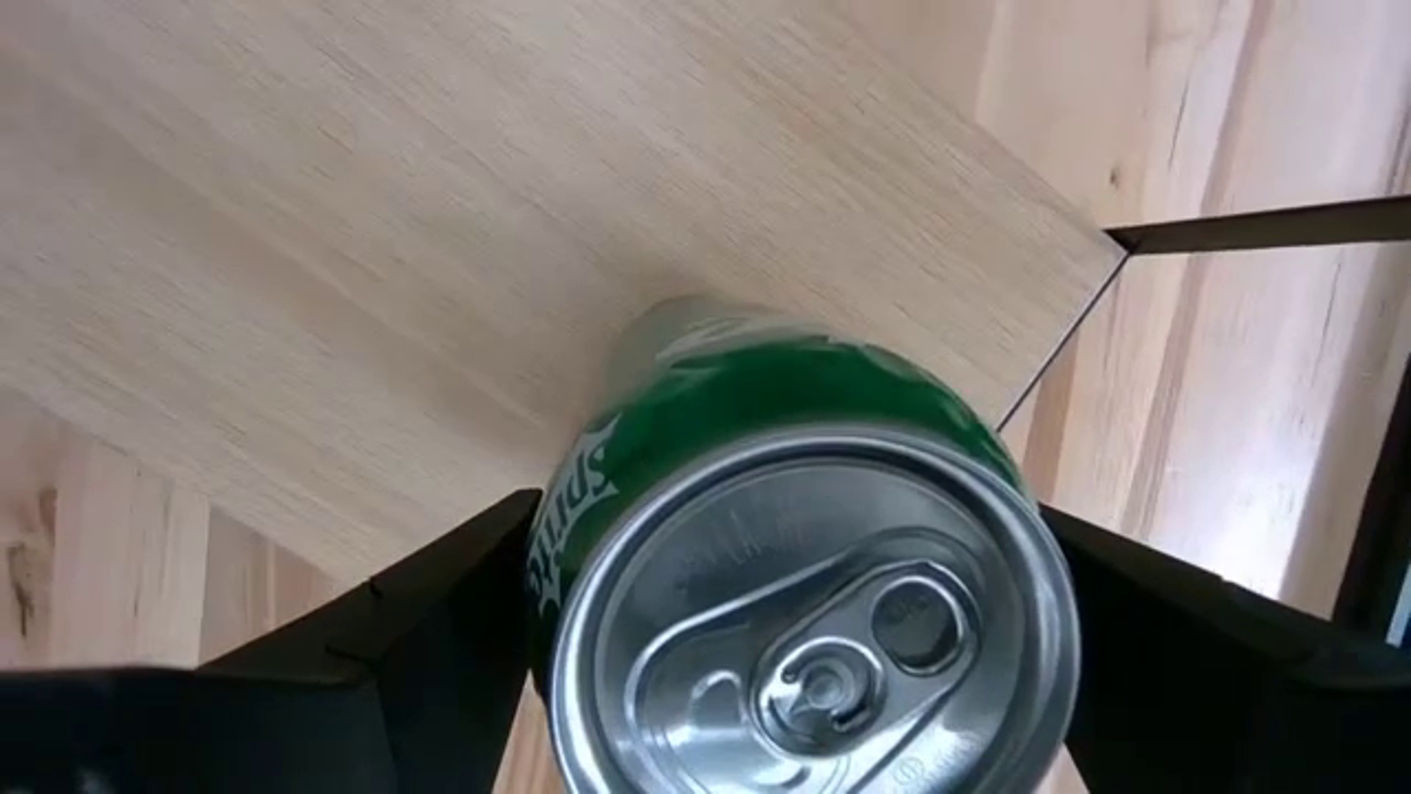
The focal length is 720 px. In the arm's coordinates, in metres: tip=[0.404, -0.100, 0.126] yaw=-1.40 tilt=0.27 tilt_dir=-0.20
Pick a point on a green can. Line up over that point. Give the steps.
Green can: at (770, 442)
Spot straight below the gripper: (788, 519)
Offset right in the image ~ -0.010 m
Offset up in the image ~ 0.019 m
Image right, in the arm's axes = (cos(yaw), sin(yaw)) = (cos(-1.40), sin(-1.40)) = (0.170, -0.985)
Image up, in the arm's axes = (-sin(yaw), cos(yaw)) = (0.985, 0.170)
Move = offset right * image right + offset up * image up = -0.010 * (0.170, -0.985) + 0.019 * (0.985, 0.170) = (0.017, 0.013) m
New position = tip + move = (0.404, -0.100) + (0.017, 0.013) = (0.421, -0.087) m
Length of the move = sqrt(0.017**2 + 0.013**2) = 0.021 m
Lined up before the move (within 0.02 m)? 0.021 >= 0.02, so no
